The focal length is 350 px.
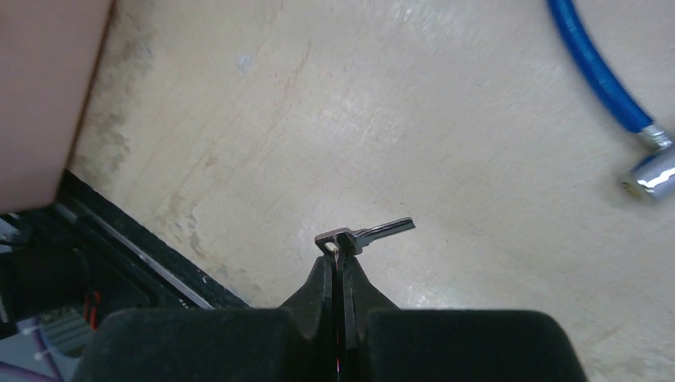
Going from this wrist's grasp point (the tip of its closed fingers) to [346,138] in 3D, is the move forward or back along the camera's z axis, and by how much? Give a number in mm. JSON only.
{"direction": "forward", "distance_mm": 112}

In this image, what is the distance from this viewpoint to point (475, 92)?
0.751ft

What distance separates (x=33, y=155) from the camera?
319mm

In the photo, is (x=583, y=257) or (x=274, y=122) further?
(x=274, y=122)

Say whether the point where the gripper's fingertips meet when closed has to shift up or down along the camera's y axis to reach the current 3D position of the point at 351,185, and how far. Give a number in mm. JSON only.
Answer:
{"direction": "up", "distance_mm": 33}

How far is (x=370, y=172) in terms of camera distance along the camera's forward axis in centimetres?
25.5

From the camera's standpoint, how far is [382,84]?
24.9 centimetres

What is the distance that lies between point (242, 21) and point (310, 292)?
265 mm

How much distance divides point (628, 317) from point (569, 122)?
124 mm

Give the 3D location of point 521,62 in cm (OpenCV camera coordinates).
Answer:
(11.4, -8.5, 21.9)

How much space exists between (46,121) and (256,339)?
395 millimetres

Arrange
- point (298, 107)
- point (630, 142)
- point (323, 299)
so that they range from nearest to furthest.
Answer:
point (323, 299) < point (630, 142) < point (298, 107)

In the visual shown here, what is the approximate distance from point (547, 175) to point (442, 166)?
65 mm

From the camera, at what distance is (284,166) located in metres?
0.278

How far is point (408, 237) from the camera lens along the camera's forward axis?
249mm

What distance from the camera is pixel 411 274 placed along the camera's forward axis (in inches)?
9.84

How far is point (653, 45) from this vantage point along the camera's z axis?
0.197 meters

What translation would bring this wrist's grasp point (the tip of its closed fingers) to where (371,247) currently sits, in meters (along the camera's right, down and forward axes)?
(0.022, 0.013, 0.109)

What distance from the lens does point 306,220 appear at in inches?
10.82

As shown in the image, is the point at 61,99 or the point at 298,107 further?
the point at 61,99

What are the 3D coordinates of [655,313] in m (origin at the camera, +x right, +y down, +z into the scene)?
(0.186, 0.070, 0.203)

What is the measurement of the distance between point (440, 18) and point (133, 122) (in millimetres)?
289

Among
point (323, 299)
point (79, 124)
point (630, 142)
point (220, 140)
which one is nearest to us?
point (323, 299)

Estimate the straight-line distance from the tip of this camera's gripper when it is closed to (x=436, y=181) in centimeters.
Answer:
11.9

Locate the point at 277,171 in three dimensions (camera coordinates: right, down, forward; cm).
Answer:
(-5.4, -2.0, 28.1)

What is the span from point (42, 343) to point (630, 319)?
539mm

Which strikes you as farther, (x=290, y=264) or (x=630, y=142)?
(x=290, y=264)
